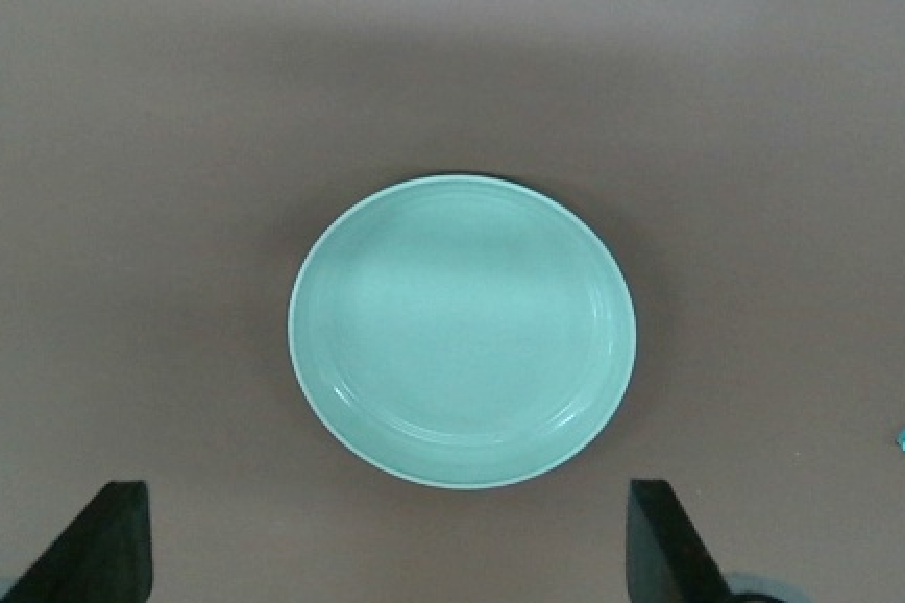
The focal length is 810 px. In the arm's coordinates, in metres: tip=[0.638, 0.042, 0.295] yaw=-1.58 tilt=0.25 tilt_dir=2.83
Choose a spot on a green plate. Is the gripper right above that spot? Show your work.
Green plate: at (461, 318)
Spot straight below the gripper: (463, 131)
Gap right in the picture: about -0.001 m
Gap up in the picture: about -0.110 m
Picture right, in the arm's axes = (cos(yaw), sin(yaw)) = (cos(-1.58), sin(-1.58)) = (-0.009, -1.000)
Picture up, in the arm's axes = (-sin(yaw), cos(yaw)) = (1.000, -0.009)
Move = gap right * picture right + gap up * picture up = -0.001 * (-0.009, -1.000) + (-0.110) * (1.000, -0.009) = (-0.110, 0.002) m
Goal = tip + move = (0.638, 0.042) + (-0.110, 0.002) = (0.528, 0.044) m
Distance to move = sqrt((-0.110)^2 + 0.002^2) = 0.110 m
Lined up (within 0.02 m)? 0.110 >= 0.02, so no
